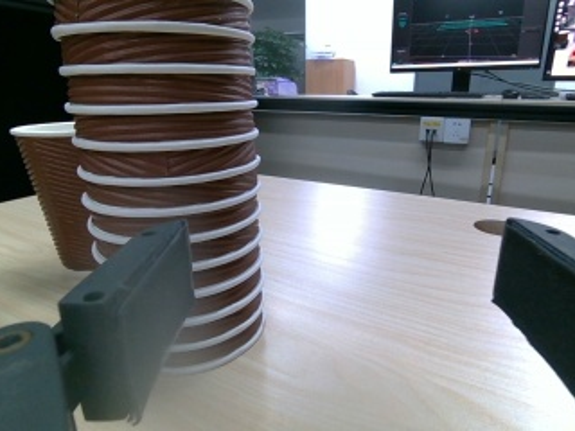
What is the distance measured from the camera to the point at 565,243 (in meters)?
0.078

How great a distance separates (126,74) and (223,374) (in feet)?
0.471

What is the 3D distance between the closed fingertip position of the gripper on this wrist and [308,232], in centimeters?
27.3

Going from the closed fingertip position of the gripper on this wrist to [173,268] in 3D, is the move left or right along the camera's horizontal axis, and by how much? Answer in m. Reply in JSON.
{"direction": "left", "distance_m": 0.042}

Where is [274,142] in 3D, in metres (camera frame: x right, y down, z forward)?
(-0.057, -0.326, 1.754)

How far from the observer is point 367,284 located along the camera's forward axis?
0.280 m

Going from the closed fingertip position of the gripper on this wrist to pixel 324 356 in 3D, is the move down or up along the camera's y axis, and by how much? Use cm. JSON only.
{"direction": "down", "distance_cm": 6.8}

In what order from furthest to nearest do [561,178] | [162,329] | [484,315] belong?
[561,178] → [484,315] → [162,329]

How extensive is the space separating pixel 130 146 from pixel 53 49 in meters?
1.365

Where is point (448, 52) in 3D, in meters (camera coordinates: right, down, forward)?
(0.671, -0.678, 1.581)

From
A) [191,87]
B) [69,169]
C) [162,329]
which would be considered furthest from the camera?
[69,169]

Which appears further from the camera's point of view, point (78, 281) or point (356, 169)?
point (356, 169)

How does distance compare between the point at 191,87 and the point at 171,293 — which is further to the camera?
the point at 191,87

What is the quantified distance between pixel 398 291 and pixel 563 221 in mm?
258

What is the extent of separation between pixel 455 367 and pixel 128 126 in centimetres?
19.0

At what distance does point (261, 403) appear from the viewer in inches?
6.96

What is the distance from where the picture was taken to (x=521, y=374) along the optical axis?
0.610 feet

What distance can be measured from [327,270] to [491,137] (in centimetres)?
120.2

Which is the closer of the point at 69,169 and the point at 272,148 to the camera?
the point at 69,169

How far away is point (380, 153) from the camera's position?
149.9 centimetres

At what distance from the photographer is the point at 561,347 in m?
0.073

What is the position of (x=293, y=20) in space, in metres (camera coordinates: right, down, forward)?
(0.081, -2.346, 4.677)

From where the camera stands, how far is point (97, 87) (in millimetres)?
158

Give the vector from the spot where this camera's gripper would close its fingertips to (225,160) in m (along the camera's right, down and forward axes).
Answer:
(-0.043, -0.031, 0.067)

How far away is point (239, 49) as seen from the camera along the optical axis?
0.175 meters

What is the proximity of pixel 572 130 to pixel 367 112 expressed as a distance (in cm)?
63.6

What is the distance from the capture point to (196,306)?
186 mm
